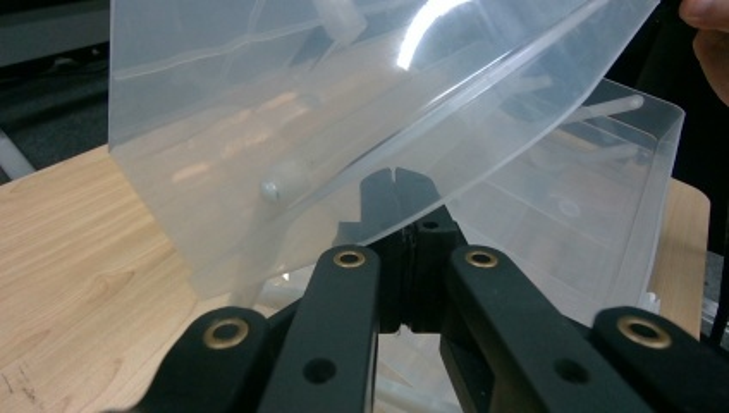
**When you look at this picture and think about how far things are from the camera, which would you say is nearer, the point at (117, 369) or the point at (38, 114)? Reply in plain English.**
Closer: the point at (117, 369)

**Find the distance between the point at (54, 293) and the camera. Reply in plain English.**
The point at (54, 293) sits about 29.5 centimeters away.

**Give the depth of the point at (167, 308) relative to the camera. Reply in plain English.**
Approximately 29.7 centimeters.

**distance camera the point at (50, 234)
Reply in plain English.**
Roughly 33.3 centimeters from the viewpoint.

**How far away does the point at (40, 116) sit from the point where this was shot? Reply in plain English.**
It's 145.2 centimeters away.

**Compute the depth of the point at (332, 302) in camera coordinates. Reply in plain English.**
6.7 centimeters or so.

